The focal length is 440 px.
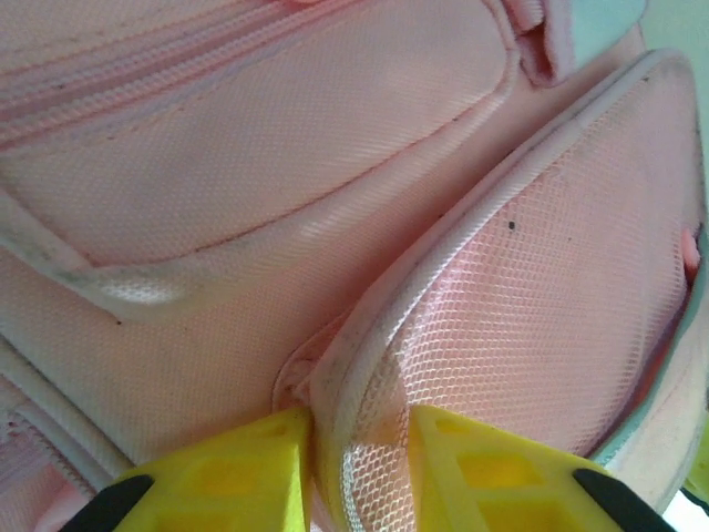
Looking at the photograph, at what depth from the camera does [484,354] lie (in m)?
0.097

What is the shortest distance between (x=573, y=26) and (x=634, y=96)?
28mm

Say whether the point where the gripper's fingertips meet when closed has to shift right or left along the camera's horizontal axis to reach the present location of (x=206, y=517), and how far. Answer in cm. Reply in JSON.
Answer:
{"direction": "left", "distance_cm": 2.2}

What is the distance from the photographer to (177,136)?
7.1cm

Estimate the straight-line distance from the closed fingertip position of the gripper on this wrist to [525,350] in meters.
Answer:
0.044

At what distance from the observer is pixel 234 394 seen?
0.082 m

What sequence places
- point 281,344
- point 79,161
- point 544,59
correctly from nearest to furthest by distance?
point 79,161 → point 281,344 → point 544,59

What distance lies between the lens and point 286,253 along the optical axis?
80 mm

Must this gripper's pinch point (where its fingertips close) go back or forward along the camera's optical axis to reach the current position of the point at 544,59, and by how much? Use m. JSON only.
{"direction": "forward", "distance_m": 0.024}

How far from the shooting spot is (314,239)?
0.274 ft

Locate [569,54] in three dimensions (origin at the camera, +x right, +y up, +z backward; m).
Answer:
(0.059, 0.058, -0.118)

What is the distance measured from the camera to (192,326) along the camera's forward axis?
3.01 inches

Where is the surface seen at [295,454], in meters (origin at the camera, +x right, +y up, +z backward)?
(-0.010, -0.031, -0.071)

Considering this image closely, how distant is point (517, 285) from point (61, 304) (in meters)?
0.091

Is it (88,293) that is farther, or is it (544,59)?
(544,59)

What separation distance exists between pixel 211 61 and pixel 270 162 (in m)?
0.020

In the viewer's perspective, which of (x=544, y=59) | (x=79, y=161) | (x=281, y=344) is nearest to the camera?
(x=79, y=161)

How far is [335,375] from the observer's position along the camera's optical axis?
79mm

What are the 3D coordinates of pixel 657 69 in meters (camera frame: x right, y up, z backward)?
(0.095, 0.062, -0.136)

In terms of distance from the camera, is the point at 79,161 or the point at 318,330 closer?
the point at 79,161

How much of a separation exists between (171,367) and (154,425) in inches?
0.40

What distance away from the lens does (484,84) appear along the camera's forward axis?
105 mm

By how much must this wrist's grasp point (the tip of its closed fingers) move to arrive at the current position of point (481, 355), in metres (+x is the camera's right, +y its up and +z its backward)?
(0.026, 0.015, -0.002)

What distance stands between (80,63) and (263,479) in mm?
68

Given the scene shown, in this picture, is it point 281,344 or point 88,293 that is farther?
point 281,344

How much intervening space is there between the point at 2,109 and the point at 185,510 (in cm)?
6.3

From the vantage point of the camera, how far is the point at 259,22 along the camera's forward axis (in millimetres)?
78
